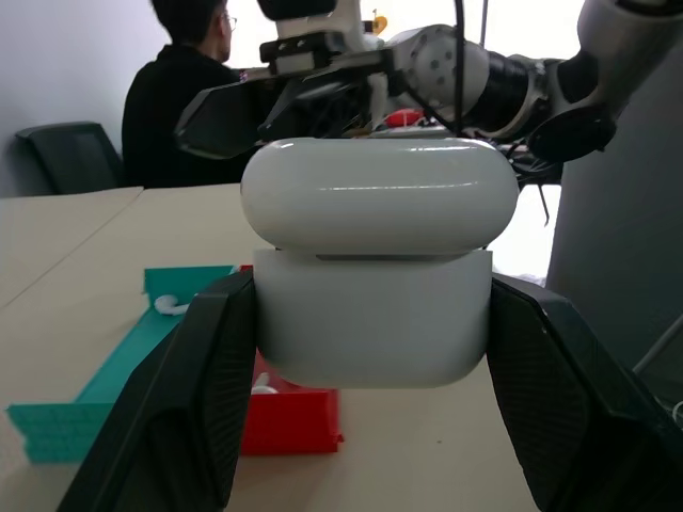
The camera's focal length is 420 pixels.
whats closer to the camera the point at x=571, y=371 or the point at x=426, y=293 Answer: The point at x=571, y=371 is nearer the lens.
Estimate the depth separation of the point at x=449, y=126 relative to the point at x=300, y=19. Answer: The gap is 86 mm.
Say which is more distant from the camera: the point at x=201, y=323 or the point at x=600, y=19. Answer: The farther one is the point at x=600, y=19.
Depth of the point at x=121, y=356 from the viewer? Answer: 315 mm or so.
